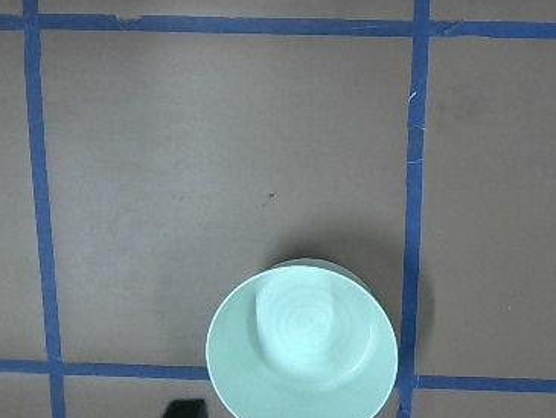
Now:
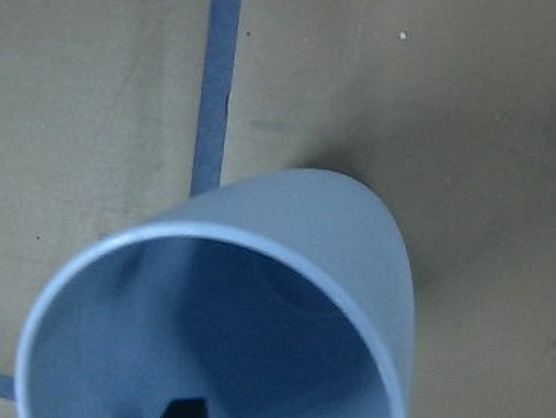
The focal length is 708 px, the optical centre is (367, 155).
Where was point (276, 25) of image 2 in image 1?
out of view
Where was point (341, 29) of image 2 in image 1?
out of view
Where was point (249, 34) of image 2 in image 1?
out of view
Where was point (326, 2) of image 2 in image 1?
out of view
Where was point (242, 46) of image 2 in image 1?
out of view
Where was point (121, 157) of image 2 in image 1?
out of view
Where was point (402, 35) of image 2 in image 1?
out of view
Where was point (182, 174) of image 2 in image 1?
out of view
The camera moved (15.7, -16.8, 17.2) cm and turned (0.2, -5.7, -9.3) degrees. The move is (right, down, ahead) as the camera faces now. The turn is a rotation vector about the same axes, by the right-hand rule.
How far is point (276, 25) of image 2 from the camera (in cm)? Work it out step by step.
Same point in image 1: out of view, so can't triangulate
Depth by eye ≈ 22.4 cm
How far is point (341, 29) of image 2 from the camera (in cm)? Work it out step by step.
Same point in image 1: out of view, so can't triangulate
Depth by eye ≈ 22.1 cm
